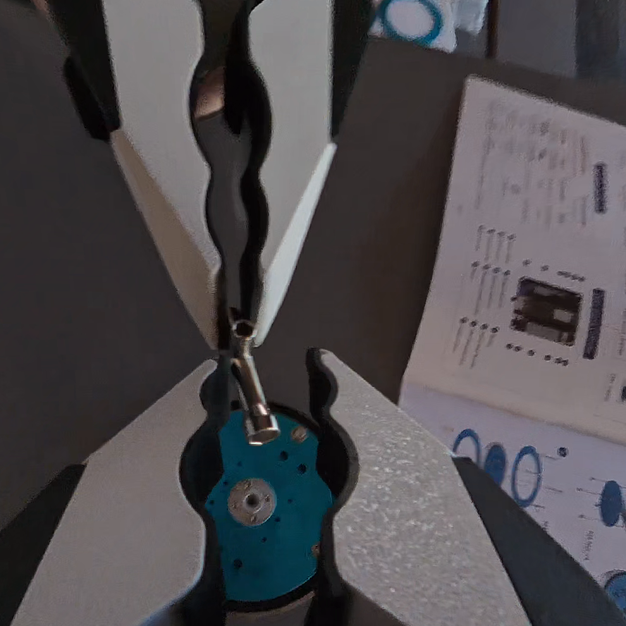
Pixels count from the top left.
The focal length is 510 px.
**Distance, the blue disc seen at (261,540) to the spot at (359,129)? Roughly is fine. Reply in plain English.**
Straight line: 240 mm.

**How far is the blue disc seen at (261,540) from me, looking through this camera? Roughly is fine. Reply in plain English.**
I'd say 200 mm.

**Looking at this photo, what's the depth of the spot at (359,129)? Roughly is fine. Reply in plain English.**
The camera is 326 mm from the spot at (359,129).

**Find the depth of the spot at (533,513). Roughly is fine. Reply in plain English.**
It's roughly 251 mm from the lens.

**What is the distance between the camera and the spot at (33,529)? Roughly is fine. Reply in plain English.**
73 mm.

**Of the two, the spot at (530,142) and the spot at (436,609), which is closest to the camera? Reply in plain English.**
I'd say the spot at (436,609).

